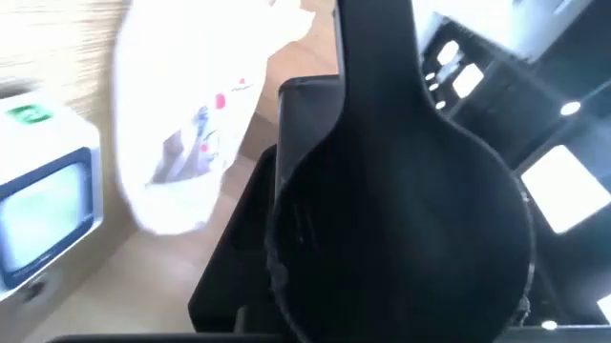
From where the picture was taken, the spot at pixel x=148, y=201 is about 39.7 centimeters away.
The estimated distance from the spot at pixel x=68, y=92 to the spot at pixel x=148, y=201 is 16.4 centimeters.
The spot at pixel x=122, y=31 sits 28.5 centimeters from the camera.
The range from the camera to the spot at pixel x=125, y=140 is 31.0 centimeters.
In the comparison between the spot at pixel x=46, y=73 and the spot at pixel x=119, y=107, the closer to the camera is the spot at pixel x=46, y=73.
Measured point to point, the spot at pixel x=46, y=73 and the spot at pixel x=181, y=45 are 10.8 centimeters apart.
